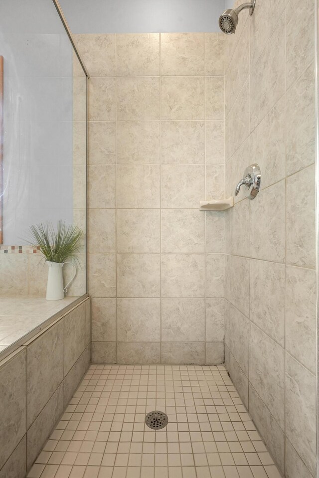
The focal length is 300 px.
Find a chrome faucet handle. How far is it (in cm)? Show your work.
Location: (250, 182)
Edges: (245, 196), (256, 164)
Apparent span = √((256 − 245)² + (196 − 164)²) = 34 px
Actual span ≈ 16.0 cm
Depth = focal length × actual span / apparent span = 300 × 16.0 / 34 = 141.2 cm
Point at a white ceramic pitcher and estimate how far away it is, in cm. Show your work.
Location: (57, 281)
Edges: (54, 300), (59, 262)
Apparent span = √((59 − 54)² + (300 − 262)²) = 38 px
Actual span ≈ 22.1 cm
Depth = focal length × actual span / apparent span = 300 × 22.1 / 38 = 174.5 cm
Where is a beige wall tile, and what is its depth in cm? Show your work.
Location: (300, 122)
Edges: (294, 172), (311, 64)
Apparent span = √((311 − 294)² + (172 − 64)²) = 109 px
Actual span ≈ 37.7 cm
Depth = focal length × actual span / apparent span = 300 × 37.7 / 109 = 103.8 cm
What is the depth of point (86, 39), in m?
1.955
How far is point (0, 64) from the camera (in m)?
1.279
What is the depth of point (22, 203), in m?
1.390
